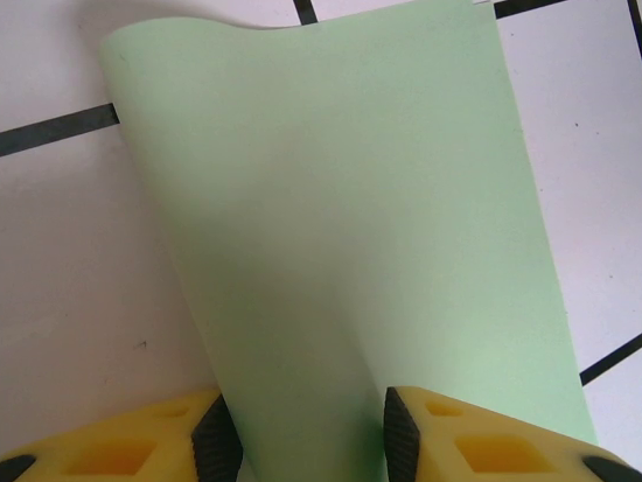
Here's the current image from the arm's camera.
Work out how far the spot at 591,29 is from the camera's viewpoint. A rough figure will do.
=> 5in
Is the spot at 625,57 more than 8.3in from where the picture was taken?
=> no
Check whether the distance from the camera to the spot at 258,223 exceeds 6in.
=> no
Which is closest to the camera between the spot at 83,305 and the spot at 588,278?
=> the spot at 83,305
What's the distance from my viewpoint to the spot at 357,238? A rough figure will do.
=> 4in
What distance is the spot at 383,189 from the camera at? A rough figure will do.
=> 4in
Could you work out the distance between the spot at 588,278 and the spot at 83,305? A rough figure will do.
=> 5in
